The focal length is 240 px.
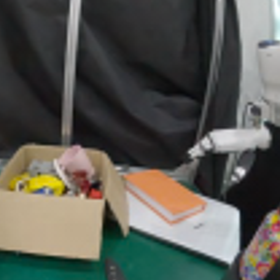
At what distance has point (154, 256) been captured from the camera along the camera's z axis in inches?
19.83

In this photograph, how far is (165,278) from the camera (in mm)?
446

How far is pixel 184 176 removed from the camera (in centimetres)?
91.7

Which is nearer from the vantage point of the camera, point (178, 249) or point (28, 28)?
point (178, 249)

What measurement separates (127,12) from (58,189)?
62.3 cm

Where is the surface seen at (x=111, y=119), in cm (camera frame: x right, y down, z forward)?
(-9.3, -7.0, 80.3)

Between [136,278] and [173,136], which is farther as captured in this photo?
[173,136]

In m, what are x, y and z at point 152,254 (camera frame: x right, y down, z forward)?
(0.037, 0.265, 0.510)

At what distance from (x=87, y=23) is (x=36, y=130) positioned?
0.428m

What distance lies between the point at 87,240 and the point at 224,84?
0.641 meters

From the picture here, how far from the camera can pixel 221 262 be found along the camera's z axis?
0.512 m

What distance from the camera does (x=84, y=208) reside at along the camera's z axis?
45.4 centimetres

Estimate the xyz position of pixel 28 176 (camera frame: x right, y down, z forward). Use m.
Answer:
(-0.299, 0.090, 0.580)

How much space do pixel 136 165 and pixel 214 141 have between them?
0.443 m

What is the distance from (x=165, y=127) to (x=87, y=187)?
0.387m

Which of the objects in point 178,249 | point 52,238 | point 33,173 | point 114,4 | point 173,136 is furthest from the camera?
point 173,136

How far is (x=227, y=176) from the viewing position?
823 mm

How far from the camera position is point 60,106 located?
76.9 centimetres

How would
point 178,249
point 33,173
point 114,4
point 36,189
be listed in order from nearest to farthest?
point 36,189
point 178,249
point 33,173
point 114,4

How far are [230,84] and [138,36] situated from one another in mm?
337

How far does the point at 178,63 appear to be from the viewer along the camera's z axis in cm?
82.0

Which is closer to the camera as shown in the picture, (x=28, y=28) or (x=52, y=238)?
(x=52, y=238)

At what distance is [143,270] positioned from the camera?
1.502ft
